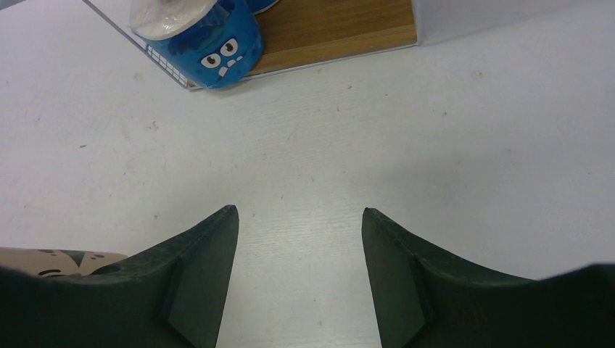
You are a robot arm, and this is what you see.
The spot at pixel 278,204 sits 343mm from the camera.
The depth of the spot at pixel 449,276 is 68mm.
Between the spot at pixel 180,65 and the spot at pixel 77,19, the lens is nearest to the spot at pixel 180,65.
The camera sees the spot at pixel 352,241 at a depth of 310mm.
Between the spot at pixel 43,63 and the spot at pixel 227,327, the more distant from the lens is the spot at pixel 43,63.
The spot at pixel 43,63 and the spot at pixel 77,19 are 96mm apart.
